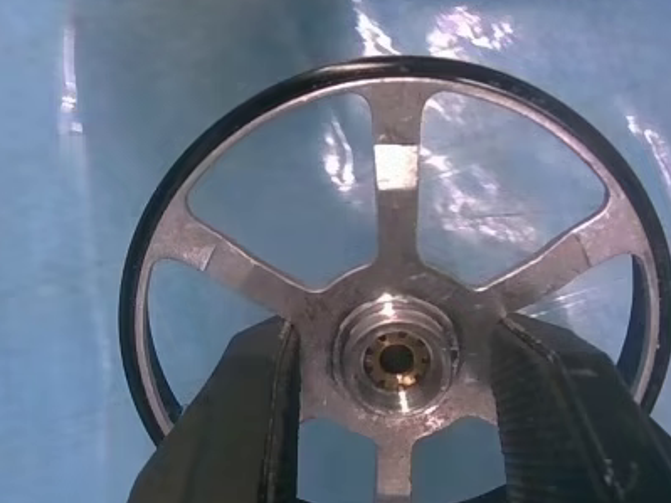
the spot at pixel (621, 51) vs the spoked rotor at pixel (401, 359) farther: spot at pixel (621, 51)
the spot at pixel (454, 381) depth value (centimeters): 10.0
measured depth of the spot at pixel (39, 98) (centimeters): 19.3
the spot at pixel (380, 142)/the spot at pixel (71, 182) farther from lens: spot at pixel (71, 182)
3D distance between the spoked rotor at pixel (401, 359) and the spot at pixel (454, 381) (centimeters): 0.9
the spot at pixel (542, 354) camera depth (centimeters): 8.5
